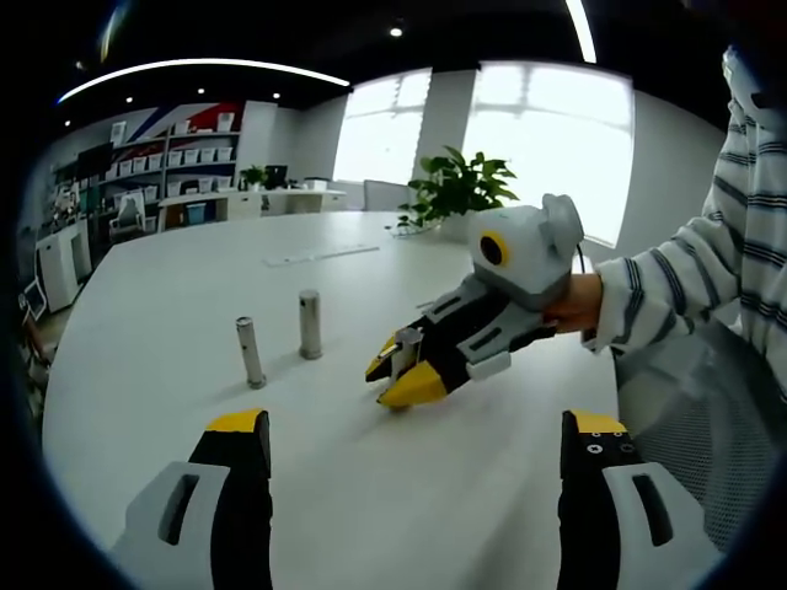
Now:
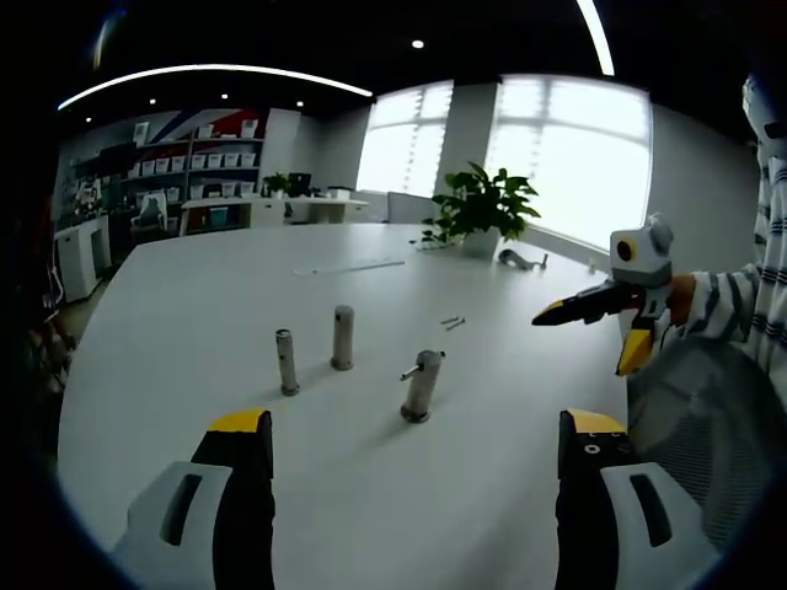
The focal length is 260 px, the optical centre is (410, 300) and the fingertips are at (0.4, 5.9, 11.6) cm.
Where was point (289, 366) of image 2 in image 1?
[253, 357]
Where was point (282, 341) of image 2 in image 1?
[242, 329]
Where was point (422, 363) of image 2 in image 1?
[400, 342]
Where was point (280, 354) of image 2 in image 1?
[243, 344]
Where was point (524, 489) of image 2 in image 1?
[519, 481]
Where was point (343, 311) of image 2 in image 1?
[308, 296]
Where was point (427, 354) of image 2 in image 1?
[405, 332]
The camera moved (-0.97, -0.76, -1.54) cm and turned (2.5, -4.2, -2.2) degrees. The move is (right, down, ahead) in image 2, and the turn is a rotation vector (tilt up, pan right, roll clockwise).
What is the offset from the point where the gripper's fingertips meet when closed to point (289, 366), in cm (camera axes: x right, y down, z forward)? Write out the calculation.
Same point in image 1: (253, 357)
Lens distortion: too large to triangulate
Estimated depth ≈ 20.0 cm
Right of the camera ≈ -10.3 cm
Down from the camera ≈ 5.7 cm
Offset = (right, down, depth) − fingertips = (-10.3, 5.7, 20.0) − (0.4, 5.9, 11.6) = (-10.7, -0.2, 8.4) cm
Between the fingers? no
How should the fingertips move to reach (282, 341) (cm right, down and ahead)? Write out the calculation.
Same point in image 1: (242, 329)
Lens distortion: too large to triangulate
Estimated depth ≈ 18.7 cm
Right of the camera ≈ -10.2 cm
Down from the camera ≈ 3.3 cm
Offset = (right, down, depth) − fingertips = (-10.2, 3.3, 18.7) − (0.4, 5.9, 11.6) = (-10.6, -2.6, 7.1) cm
Between the fingers? no
